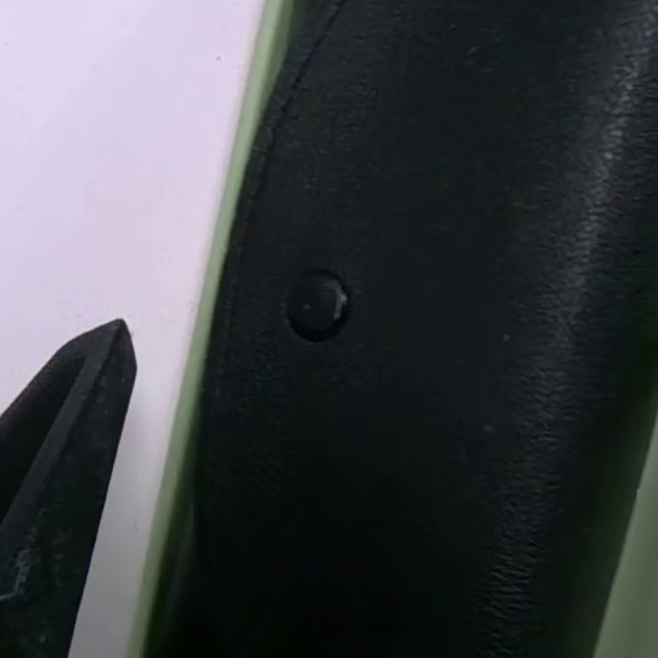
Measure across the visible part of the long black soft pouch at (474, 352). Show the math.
Actual span: about 6.9 cm
Edge pixels: (220, 289), (656, 398)
Span in pixels = sqrt((656 - 220)^2 + (398 - 289)^2) = 449 px
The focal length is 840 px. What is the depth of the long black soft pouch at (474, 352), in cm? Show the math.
Distance from the camera = focal length * actual span / span in pixels = 840 * 6.9 / 449 = 12.9 cm
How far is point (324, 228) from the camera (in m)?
0.127
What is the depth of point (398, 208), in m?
0.122
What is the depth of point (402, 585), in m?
0.122
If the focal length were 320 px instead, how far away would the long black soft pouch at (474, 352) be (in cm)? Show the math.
Distance from the camera = focal length * actual span / span in pixels = 320 * 6.9 / 449 = 4.9 cm
